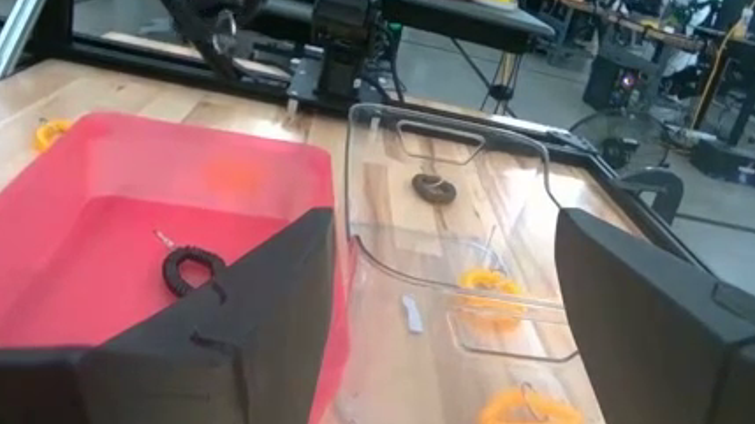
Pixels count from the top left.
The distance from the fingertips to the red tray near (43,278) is 33.8cm.
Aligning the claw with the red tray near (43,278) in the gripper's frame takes 23.0cm left and 14.9cm down.
